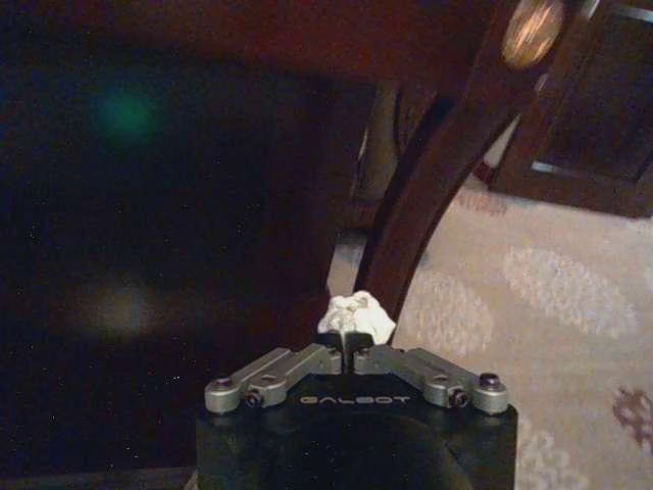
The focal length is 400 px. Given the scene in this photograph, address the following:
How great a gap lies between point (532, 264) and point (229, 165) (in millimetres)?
1186

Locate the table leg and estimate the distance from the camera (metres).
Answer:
(439, 174), 0.411 metres

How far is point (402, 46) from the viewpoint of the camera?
294 millimetres

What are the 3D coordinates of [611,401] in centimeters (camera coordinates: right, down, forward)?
(70.9, 37.7, 96.9)

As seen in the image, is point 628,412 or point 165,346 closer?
point 165,346

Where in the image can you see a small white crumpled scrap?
(356, 315)

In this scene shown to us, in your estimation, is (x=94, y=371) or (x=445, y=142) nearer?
(x=445, y=142)

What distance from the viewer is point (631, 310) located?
1.31 metres

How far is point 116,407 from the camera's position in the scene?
69.2 cm

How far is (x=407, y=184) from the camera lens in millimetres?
420

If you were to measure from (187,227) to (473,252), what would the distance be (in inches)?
40.92

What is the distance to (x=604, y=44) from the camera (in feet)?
5.12

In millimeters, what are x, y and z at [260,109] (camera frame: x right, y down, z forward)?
(-105, -236, 681)

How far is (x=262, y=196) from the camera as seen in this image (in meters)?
0.78

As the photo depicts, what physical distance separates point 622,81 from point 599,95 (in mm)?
92

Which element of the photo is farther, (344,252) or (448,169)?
(344,252)

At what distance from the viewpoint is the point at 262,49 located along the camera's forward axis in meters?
0.28

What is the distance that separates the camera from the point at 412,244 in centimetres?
48.5

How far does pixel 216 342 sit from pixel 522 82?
2.327ft
